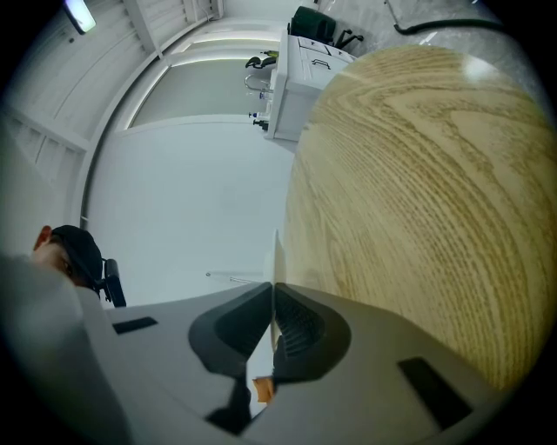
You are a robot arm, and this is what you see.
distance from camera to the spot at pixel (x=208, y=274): 792 mm
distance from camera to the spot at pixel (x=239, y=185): 851 mm
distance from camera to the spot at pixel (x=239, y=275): 811 mm
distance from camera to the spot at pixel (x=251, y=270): 821 mm
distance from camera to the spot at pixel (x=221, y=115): 879 mm
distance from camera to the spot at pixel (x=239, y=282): 807 mm
